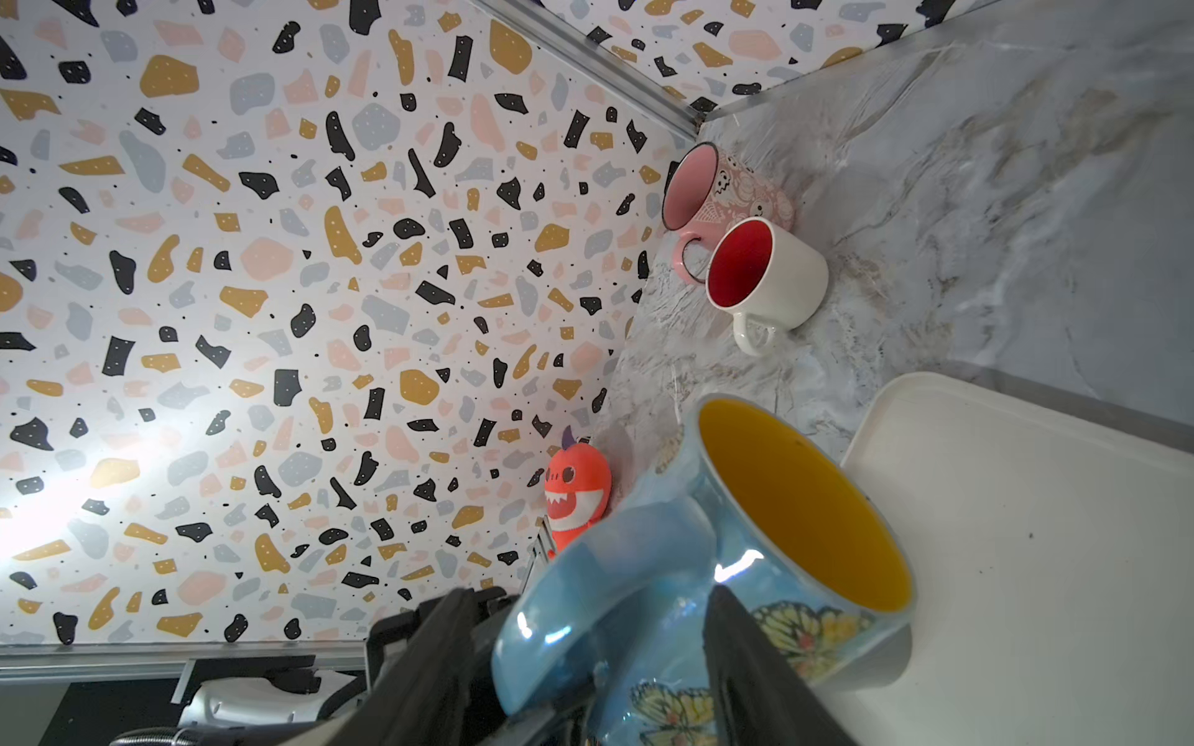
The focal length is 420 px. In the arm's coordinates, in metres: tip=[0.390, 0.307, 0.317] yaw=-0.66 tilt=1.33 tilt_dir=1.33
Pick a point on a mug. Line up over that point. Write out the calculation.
Mug: at (806, 632)
Where the gripper would land: (612, 611)
Error right in the picture ≈ 0.010 m
Error up in the picture ≈ -0.002 m
Picture right, in the arm's axes = (cos(yaw), sin(yaw)) = (cos(-0.66), sin(-0.66)) = (0.790, -0.613)
Picture up, in the arm's axes = (-sin(yaw), cos(yaw)) = (0.613, 0.790)
Move = error right * picture right + error up * picture up = 0.010 * (0.790, -0.613) + (-0.002) * (0.613, 0.790) = (0.007, -0.008) m
Goal = tip + move = (0.390, 0.307) + (0.007, -0.008) = (0.397, 0.299) m
Length of the move = sqrt(0.007^2 + (-0.008)^2) = 0.011 m
Lined up before the move (within 0.02 m)? 0.011 < 0.02, so yes
